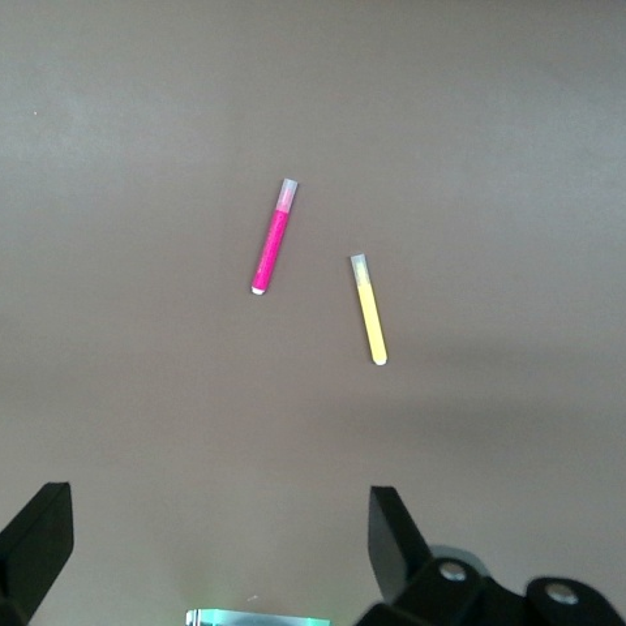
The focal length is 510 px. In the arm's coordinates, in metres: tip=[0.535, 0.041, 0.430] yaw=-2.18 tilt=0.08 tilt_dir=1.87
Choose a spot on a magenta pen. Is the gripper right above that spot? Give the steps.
Magenta pen: at (288, 188)
Where the gripper would land: (264, 300)
Offset right in the image ≈ 0.029 m
Offset up in the image ≈ 0.128 m
Image right, in the arm's axes = (cos(yaw), sin(yaw)) = (cos(-2.18), sin(-2.18)) = (-0.572, -0.820)
Image up, in the arm's axes = (-sin(yaw), cos(yaw)) = (0.820, -0.572)
Move = offset right × image right + offset up × image up = 0.029 × (-0.572, -0.820) + 0.128 × (0.820, -0.572) = (0.088, -0.097) m
Target = tip + move = (0.535, 0.041) + (0.088, -0.097) = (0.623, -0.056) m
Distance to move = √(0.088² + (-0.097)²) = 0.131 m
Lined up (within 0.02 m)? 0.131 ≥ 0.02, so no
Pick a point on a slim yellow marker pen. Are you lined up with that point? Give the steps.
Slim yellow marker pen: at (357, 261)
Where the gripper would land: (264, 300)
Offset right in the image ≈ 0.109 m
Offset up in the image ≈ 0.045 m
Image right, in the arm's axes = (cos(yaw), sin(yaw)) = (cos(-2.18), sin(-2.18)) = (-0.572, -0.820)
Image up, in the arm's axes = (-sin(yaw), cos(yaw)) = (0.820, -0.572)
Move = offset right × image right + offset up × image up = 0.109 × (-0.572, -0.820) + 0.045 × (0.820, -0.572) = (-0.025, -0.115) m
Target = tip + move = (0.535, 0.041) + (-0.025, -0.115) = (0.510, -0.074) m
Distance to move = √((-0.025)² + (-0.115)²) = 0.118 m
Lined up (within 0.02 m)? 0.118 ≥ 0.02, so no
